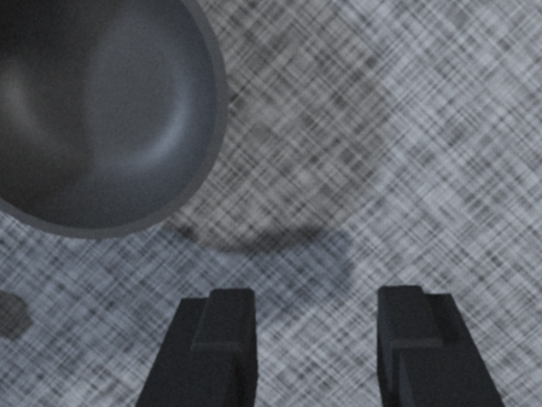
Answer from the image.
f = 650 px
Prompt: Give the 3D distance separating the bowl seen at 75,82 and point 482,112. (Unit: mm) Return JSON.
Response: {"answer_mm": 112}

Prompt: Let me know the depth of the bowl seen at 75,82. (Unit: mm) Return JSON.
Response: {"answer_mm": 180}

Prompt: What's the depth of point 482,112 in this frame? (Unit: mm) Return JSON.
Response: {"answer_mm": 171}

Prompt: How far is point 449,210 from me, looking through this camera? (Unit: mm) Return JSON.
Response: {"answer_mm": 181}

